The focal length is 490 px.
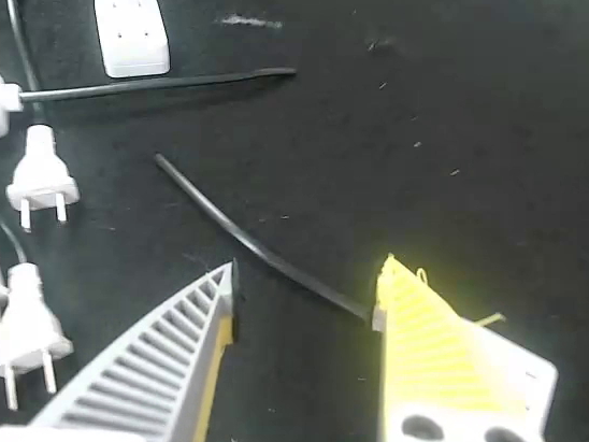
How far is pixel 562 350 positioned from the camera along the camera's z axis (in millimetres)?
206

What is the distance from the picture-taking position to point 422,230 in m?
0.224

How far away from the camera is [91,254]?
194mm

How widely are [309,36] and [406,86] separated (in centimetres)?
6.3

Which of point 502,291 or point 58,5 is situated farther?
point 58,5

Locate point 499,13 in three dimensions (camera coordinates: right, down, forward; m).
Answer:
(0.131, -0.133, 0.311)

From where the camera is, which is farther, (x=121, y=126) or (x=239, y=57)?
(x=239, y=57)

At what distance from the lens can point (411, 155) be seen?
0.244 metres

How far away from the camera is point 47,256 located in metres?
0.191

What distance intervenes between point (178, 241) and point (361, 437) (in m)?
0.102

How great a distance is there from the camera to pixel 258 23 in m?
0.276

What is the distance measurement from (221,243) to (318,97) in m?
0.099

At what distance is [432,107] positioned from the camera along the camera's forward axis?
0.862ft

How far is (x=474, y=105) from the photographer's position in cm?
26.8

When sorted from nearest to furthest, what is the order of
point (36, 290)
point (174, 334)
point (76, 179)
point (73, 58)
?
point (174, 334), point (36, 290), point (76, 179), point (73, 58)

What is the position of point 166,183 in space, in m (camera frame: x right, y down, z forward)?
(-0.057, -0.017, 0.215)

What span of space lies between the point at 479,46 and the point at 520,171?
3.57 inches

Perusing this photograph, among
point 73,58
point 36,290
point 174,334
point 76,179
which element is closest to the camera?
point 174,334

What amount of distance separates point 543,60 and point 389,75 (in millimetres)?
101

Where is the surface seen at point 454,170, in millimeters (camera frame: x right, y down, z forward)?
(79, -25, 243)

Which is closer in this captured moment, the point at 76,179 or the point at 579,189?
the point at 76,179

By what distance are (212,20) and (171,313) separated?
215 mm

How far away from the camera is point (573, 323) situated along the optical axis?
8.37 inches
